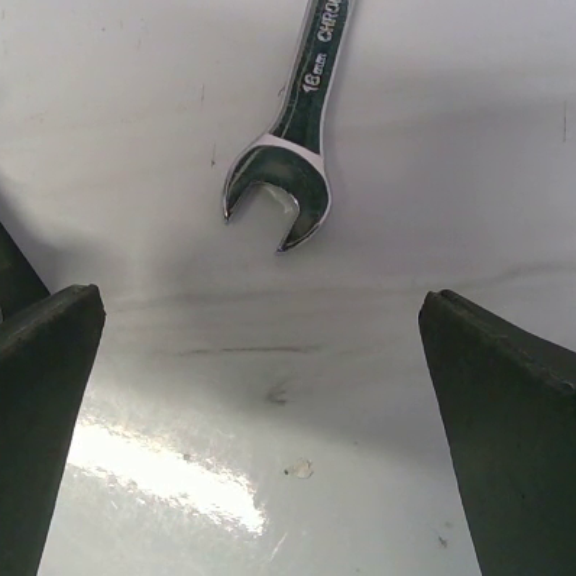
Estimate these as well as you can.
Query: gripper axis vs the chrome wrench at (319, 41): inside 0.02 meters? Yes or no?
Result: No
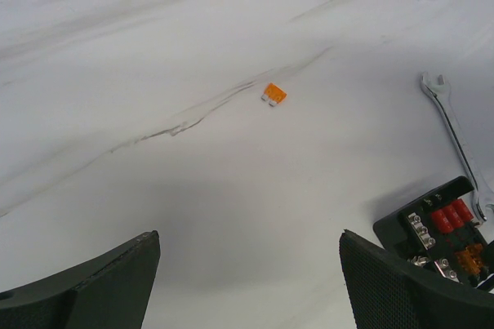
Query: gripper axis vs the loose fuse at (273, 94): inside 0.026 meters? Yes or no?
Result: No
